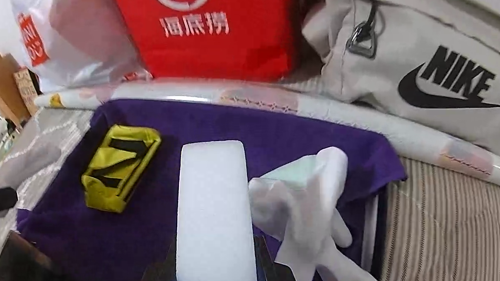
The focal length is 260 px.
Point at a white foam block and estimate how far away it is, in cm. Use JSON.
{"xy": [217, 278], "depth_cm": 8.8}
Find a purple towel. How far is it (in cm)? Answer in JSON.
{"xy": [106, 250], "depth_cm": 22.1}
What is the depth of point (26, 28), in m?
0.27
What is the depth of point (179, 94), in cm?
28.2
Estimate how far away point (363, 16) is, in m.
0.19
